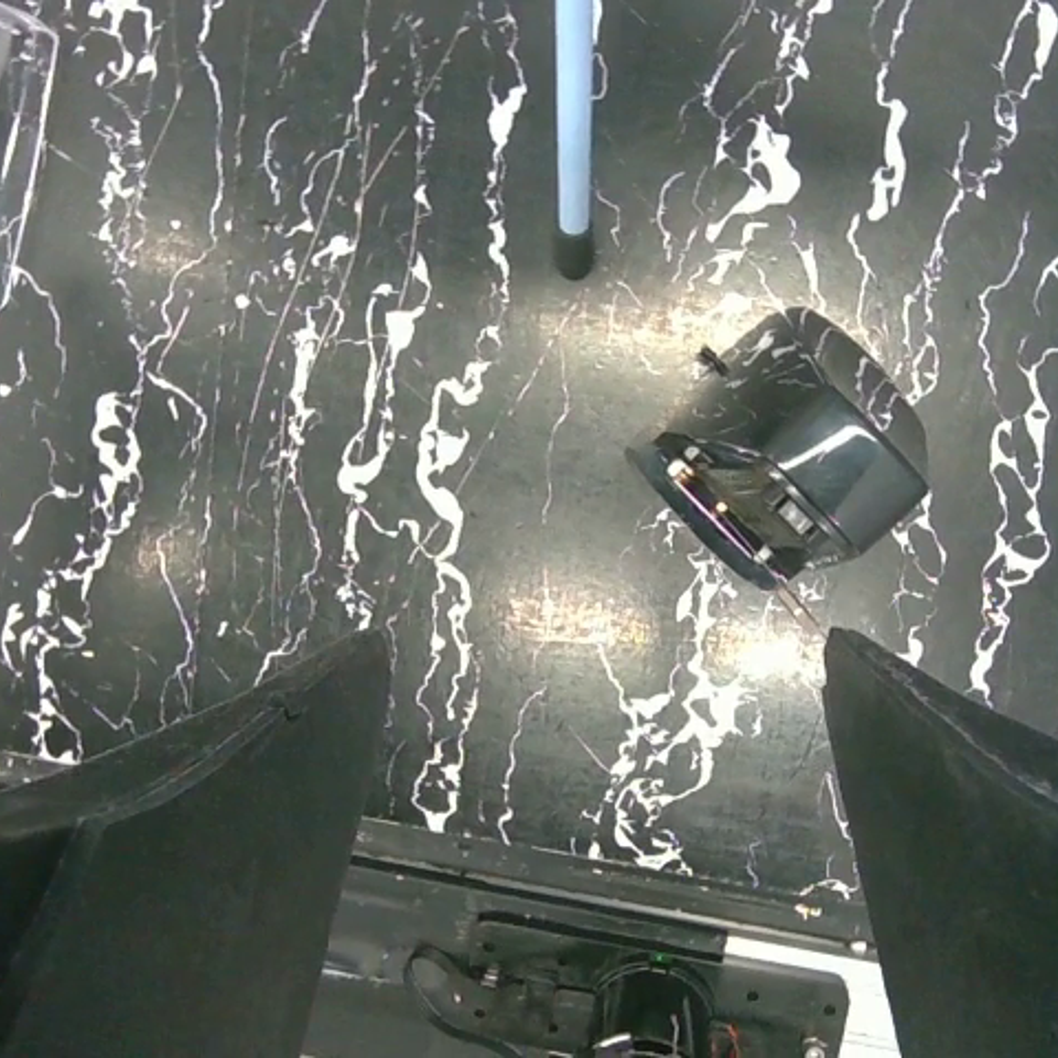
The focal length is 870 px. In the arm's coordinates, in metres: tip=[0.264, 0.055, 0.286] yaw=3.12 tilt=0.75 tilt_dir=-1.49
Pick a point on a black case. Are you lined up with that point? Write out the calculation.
Black case: at (792, 468)
Going straight down, the gripper lands at: (658, 513)
Gap right in the picture ~ 0.044 m
Gap up in the picture ~ 0.028 m
Picture right, in the arm's axes = (cos(yaw), sin(yaw)) = (cos(3.12), sin(3.12)) = (-1.000, 0.022)
Picture up, in the arm's axes = (-sin(yaw), cos(yaw)) = (-0.022, -1.000)
Move = gap right * picture right + gap up * picture up = 0.044 * (-1.000, 0.022) + 0.028 * (-0.022, -1.000) = (-0.045, -0.027) m
Target = tip + move = (0.264, 0.055) + (-0.045, -0.027) = (0.219, 0.028) m
Distance to move = sqrt((-0.045)**2 + (-0.027)**2) = 0.052 m
Lined up (within 0.02 m)? 0.052 >= 0.02, so no
